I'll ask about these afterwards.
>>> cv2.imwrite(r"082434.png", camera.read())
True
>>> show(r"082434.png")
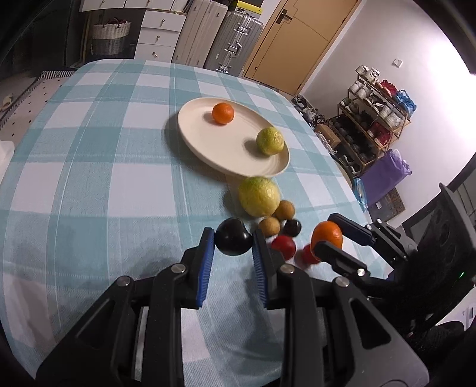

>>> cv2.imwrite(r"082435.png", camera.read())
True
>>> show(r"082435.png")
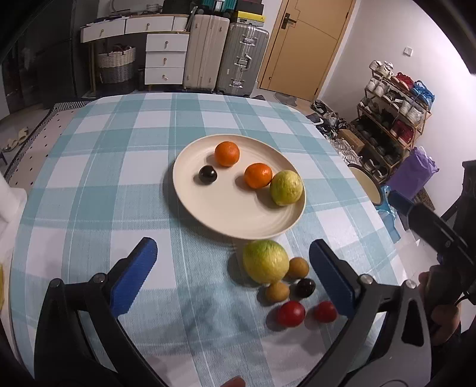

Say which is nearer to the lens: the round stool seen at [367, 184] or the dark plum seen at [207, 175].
dark plum
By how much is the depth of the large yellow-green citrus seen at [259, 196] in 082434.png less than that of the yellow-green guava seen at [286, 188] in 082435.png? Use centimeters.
4.2
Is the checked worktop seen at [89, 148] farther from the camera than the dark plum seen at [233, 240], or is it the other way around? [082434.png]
checked worktop
